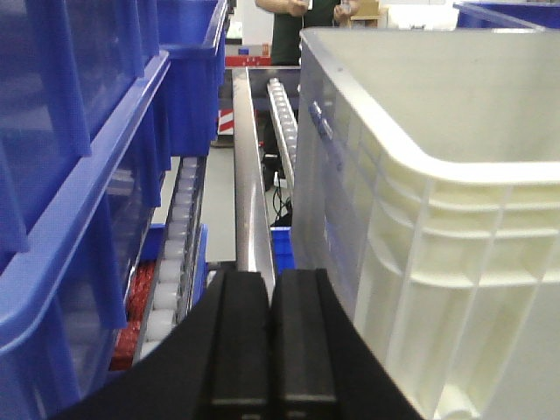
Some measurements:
Q1. Where along the depth axis is the spot at x=373, y=345, counting from the camera? (in mm) Roughly is fine. Format: JSON
A1. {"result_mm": 237}

Q2. Could you estimate how far the spot at x=335, y=278 is from the camera? (in mm) Roughly is fine. Format: JSON
A2. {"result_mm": 318}

Q3. Give an estimate of the distance between the spot at x=73, y=237 and the spot at x=335, y=278. (in mm) Roughly is fine. Format: JSON
A3. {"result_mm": 182}

Q4. Need depth of the spot at x=411, y=90 from the camera. (in mm) Roughly is fine. Format: JSON
A4. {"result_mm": 436}

Q5. What distance separates the spot at x=73, y=237 from the camera? (in mm) Roughly is fine. Format: JSON
A5. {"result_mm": 218}

Q6. Which is the more faraway one, the spot at x=459, y=41 or the spot at x=452, y=387? Format: JSON
A6. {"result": "spot at x=459, y=41"}

